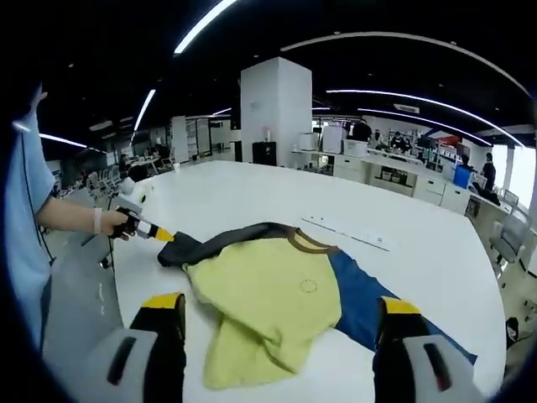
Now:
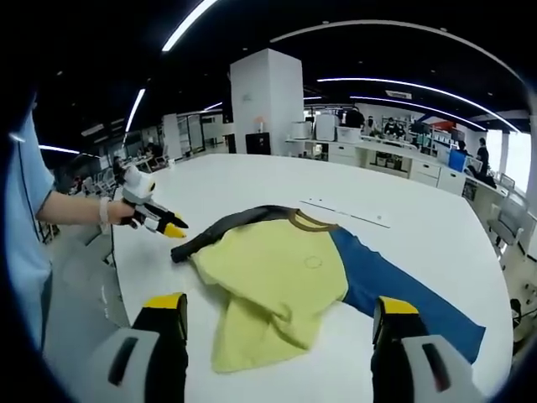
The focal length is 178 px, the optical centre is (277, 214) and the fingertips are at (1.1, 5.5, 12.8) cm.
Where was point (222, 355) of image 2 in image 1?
[213, 373]
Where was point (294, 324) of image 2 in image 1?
[284, 349]
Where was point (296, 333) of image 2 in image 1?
[286, 358]
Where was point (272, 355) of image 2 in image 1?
[261, 377]
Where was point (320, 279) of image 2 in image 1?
[313, 304]
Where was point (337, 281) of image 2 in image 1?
[331, 307]
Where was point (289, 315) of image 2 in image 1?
[280, 339]
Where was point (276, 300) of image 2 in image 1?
[268, 324]
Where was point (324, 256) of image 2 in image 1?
[320, 280]
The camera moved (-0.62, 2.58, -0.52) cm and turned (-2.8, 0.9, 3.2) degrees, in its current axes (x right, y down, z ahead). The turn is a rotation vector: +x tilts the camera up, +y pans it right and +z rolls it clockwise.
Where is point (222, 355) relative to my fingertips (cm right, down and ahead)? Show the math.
In image 1: (213, 373)
Lens distortion: too large to triangulate
Depth by eye: about 16.9 cm
Right of the camera: about -7.2 cm
Down from the camera: about 18.4 cm
From the fingertips = (right, down, depth) - fingertips = (-7.2, 18.4, 16.9) - (1.1, 5.5, 12.8) = (-8.3, 12.9, 4.1) cm
Is that point where the fingertips would close? no
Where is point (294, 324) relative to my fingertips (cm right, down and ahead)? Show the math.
In image 1: (284, 349)
Lens distortion: too large to triangulate
Depth by eye: about 19.8 cm
Right of the camera: about 2.2 cm
Down from the camera: about 14.2 cm
From the fingertips = (right, down, depth) - fingertips = (2.2, 14.2, 19.8) - (1.1, 5.5, 12.8) = (1.1, 8.7, 7.0) cm
Is that point where the fingertips would close? no
